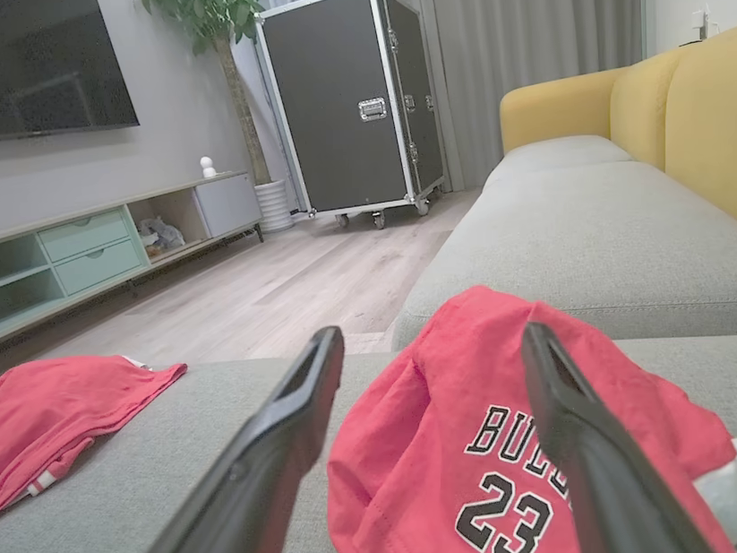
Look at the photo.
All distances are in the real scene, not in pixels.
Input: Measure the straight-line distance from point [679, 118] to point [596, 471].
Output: Looks like 143.9cm.
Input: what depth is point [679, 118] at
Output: It's 114.3cm away.
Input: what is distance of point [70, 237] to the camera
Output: 206.5cm or so.
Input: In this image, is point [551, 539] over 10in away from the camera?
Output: no
